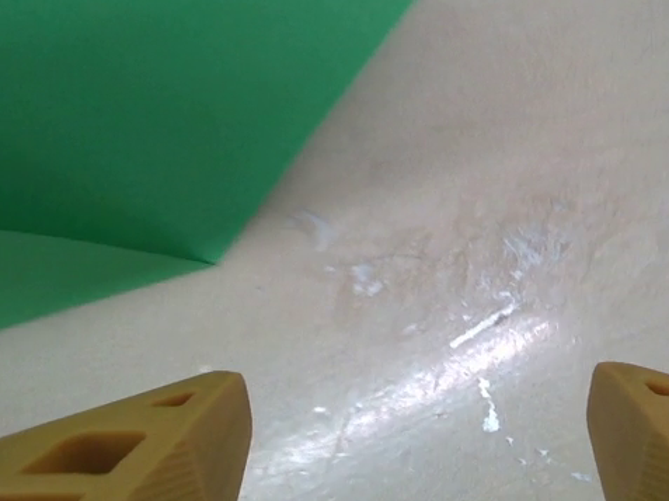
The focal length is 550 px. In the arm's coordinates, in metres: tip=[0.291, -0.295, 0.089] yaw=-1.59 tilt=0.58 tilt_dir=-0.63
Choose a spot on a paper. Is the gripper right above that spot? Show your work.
Paper: at (173, 11)
Going straight down, the gripper lands at: (327, 307)
Offset right in the picture ≈ -0.043 m
Offset up in the picture ≈ 0.082 m
Picture right, in the arm's axes = (cos(yaw), sin(yaw)) = (cos(-1.59), sin(-1.59)) = (-0.019, -1.000)
Picture up, in the arm's axes = (-sin(yaw), cos(yaw)) = (1.000, -0.019)
Move = offset right · picture right + offset up · picture up = -0.043 · (-0.019, -1.000) + 0.082 · (1.000, -0.019) = (0.083, 0.041) m
Target = tip + move = (0.291, -0.295) + (0.083, 0.041) = (0.374, -0.254) m
Length of the move = √(0.083² + 0.041²) = 0.093 m
Lined up (within 0.02 m)? 0.093 ≥ 0.02, so no
